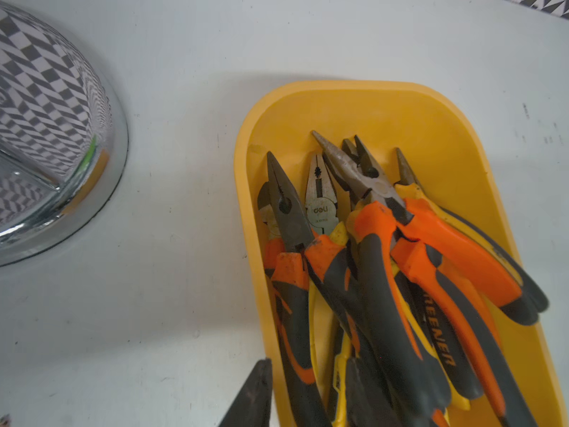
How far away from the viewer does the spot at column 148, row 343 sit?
6.1 inches.
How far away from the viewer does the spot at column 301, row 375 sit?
4.9 inches.
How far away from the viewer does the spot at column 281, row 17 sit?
10.1 inches.
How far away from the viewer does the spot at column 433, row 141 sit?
8.1 inches.
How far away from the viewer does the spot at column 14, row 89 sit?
6.0 inches.
